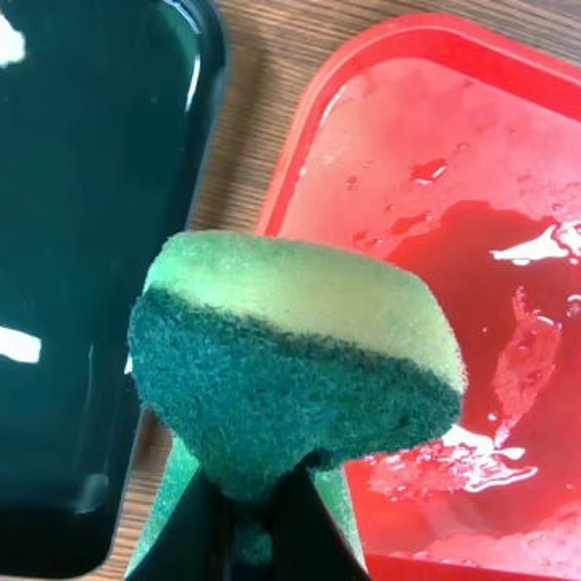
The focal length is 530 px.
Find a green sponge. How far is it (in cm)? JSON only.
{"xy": [297, 368], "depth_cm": 7.4}
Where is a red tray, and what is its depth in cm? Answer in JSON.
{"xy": [476, 167], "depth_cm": 22.4}
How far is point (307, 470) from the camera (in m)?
0.082
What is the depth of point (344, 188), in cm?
22.3
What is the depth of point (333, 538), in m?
0.063
